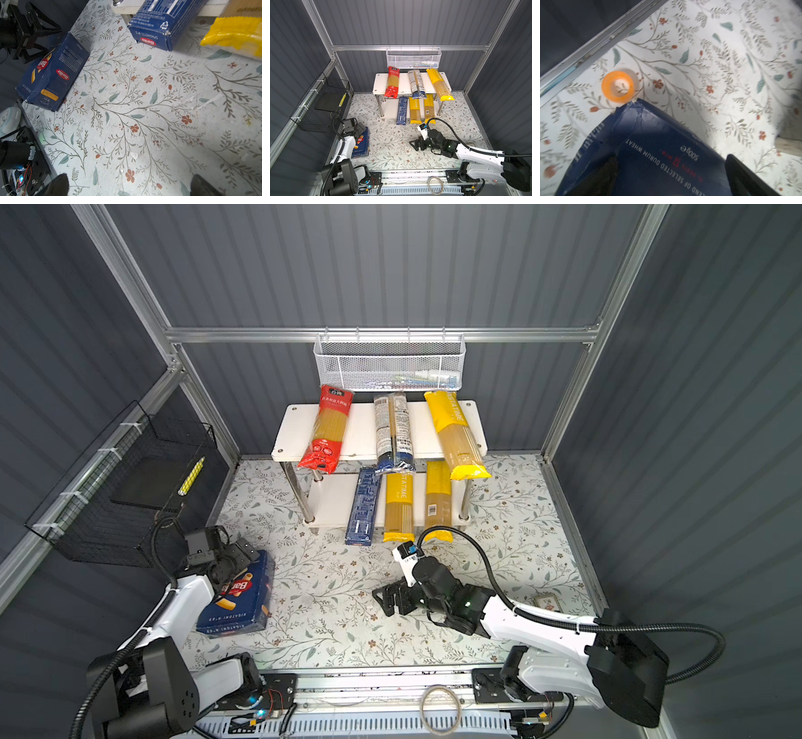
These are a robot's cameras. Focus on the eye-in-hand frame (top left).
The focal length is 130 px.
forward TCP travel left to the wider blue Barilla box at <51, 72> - 25 centimeters
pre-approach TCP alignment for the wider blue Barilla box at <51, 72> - Left by 20 centimeters, up by 3 centimeters
